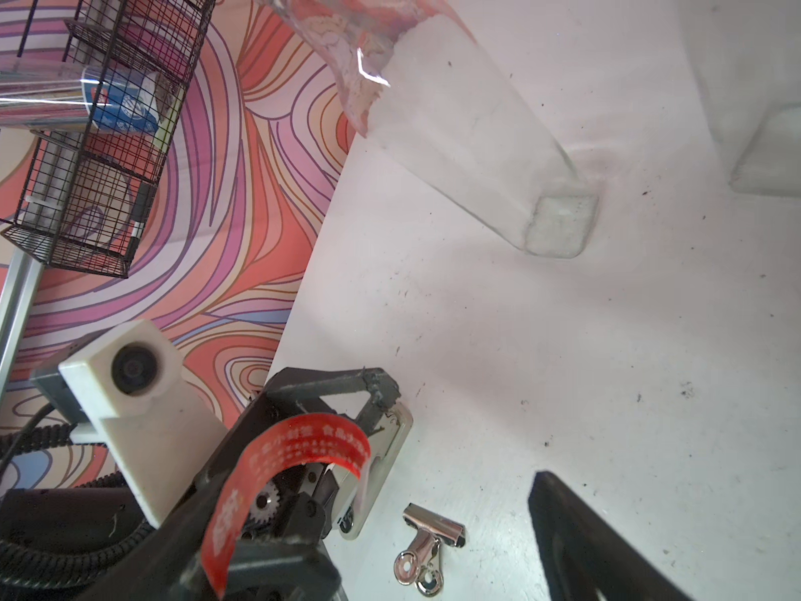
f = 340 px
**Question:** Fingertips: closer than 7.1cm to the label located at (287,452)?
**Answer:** Yes

